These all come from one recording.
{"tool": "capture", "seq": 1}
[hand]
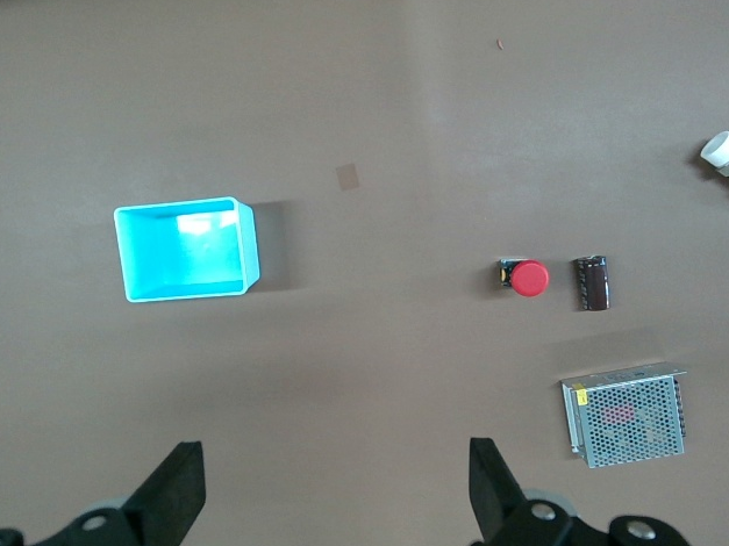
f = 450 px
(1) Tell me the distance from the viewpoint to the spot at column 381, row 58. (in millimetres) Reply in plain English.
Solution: By my estimate, the spot at column 381, row 58 is 533 millimeters from the camera.
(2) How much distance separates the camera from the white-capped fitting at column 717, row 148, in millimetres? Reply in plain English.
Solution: Seen from the camera, the white-capped fitting at column 717, row 148 lies at a depth of 484 millimeters.
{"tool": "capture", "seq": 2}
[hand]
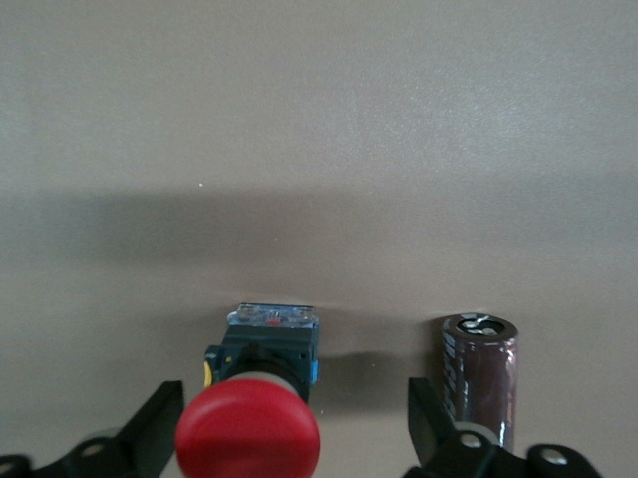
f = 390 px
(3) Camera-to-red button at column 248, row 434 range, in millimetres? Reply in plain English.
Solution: Looking through the camera, the red button at column 248, row 434 is about 102 millimeters away.
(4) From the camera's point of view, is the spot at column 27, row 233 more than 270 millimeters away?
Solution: No.
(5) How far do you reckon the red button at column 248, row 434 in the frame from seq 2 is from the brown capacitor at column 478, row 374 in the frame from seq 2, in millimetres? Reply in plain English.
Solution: From the red button at column 248, row 434 in the frame from seq 2 to the brown capacitor at column 478, row 374 in the frame from seq 2 it is 105 millimeters.
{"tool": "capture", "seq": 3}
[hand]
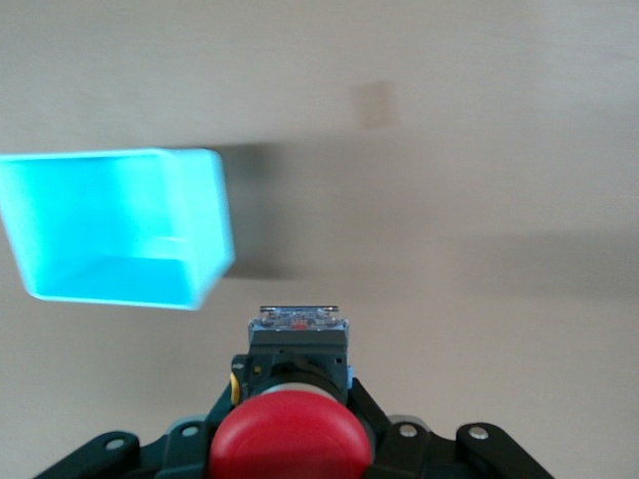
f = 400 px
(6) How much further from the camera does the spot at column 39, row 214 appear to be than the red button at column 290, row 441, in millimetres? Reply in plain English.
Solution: From the camera, the spot at column 39, row 214 is more distant than the red button at column 290, row 441 by 222 millimeters.
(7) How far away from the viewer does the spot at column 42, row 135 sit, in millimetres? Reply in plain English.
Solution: From the viewpoint of this photo, the spot at column 42, row 135 is 345 millimeters away.
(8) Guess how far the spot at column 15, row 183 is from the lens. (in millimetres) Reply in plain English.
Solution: The distance between the lens and the spot at column 15, row 183 is 292 millimeters.
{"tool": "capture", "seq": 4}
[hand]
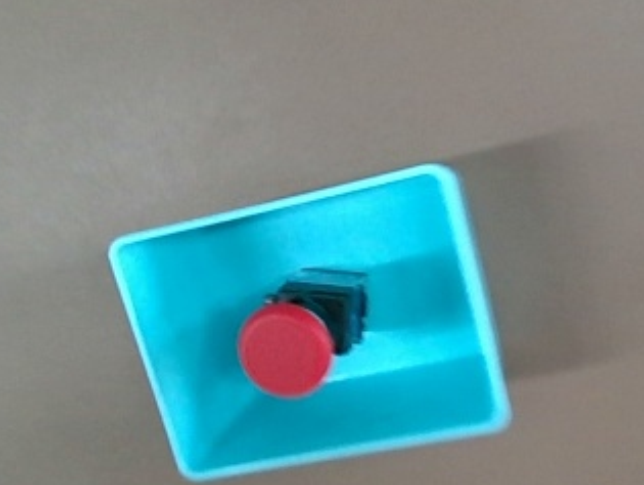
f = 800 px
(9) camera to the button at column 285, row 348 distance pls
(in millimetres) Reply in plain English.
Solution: The distance between the lens and the button at column 285, row 348 is 310 millimeters.
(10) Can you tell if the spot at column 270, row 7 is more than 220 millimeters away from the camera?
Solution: Yes.
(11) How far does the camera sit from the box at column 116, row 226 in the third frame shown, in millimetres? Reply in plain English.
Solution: The box at column 116, row 226 in the third frame shown appears at a camera distance of 356 millimeters.
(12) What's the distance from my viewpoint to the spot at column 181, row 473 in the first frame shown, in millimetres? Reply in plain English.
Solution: Looking through the camera, the spot at column 181, row 473 in the first frame shown is about 131 millimeters away.
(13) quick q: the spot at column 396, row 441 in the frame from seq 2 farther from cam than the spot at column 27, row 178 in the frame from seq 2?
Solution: Yes.
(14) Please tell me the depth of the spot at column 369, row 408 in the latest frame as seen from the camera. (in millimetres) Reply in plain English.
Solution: The spot at column 369, row 408 in the latest frame is at a depth of 358 millimeters.
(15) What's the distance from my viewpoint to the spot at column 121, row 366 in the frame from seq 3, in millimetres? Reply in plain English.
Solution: The image puts the spot at column 121, row 366 in the frame from seq 3 at a depth of 412 millimeters.
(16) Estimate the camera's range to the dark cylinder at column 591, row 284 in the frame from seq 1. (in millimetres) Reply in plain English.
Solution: Relative to the camera, the dark cylinder at column 591, row 284 in the frame from seq 1 sits at a depth of 523 millimeters.
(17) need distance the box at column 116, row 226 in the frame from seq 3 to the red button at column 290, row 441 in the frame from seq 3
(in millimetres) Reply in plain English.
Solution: The 3D distance between the box at column 116, row 226 in the frame from seq 3 and the red button at column 290, row 441 in the frame from seq 3 comes to 324 millimeters.
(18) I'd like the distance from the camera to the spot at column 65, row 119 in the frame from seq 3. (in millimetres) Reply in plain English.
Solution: In camera coordinates, the spot at column 65, row 119 in the frame from seq 3 has a depth of 335 millimeters.
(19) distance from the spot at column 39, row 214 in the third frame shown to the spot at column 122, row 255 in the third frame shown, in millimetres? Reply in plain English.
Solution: The straight-line distance between the spot at column 39, row 214 in the third frame shown and the spot at column 122, row 255 in the third frame shown is 73 millimeters.
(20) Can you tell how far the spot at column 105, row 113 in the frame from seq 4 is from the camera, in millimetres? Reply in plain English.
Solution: Relative to the camera, the spot at column 105, row 113 in the frame from seq 4 sits at a depth of 399 millimeters.
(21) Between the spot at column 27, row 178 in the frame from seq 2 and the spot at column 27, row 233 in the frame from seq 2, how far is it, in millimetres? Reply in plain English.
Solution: Measured in 3D, the distance from the spot at column 27, row 233 in the frame from seq 2 to the spot at column 27, row 178 in the frame from seq 2 is 24 millimeters.
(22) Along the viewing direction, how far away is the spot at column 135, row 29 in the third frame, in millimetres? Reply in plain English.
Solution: From the lens, the spot at column 135, row 29 in the third frame is about 295 millimeters away.
